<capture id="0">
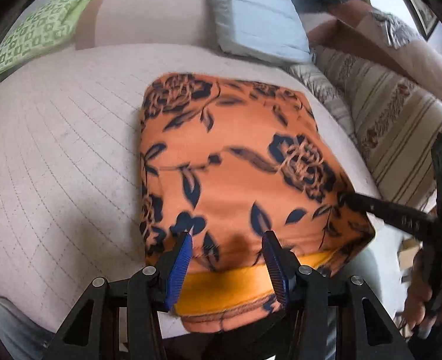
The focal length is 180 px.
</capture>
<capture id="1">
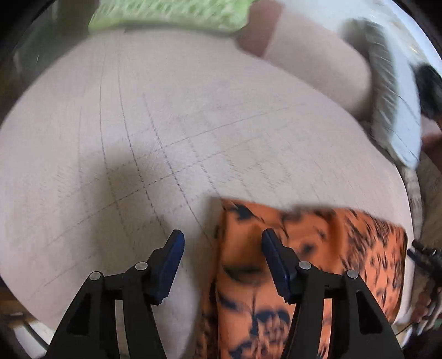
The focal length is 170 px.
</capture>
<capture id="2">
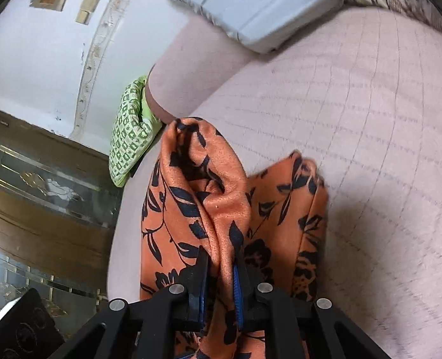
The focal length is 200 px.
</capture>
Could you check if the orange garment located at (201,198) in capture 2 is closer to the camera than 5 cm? No
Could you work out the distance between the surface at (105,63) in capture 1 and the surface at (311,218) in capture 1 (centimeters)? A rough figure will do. 42 cm
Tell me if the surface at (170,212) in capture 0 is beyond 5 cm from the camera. Yes
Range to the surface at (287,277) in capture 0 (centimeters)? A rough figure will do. 7 cm
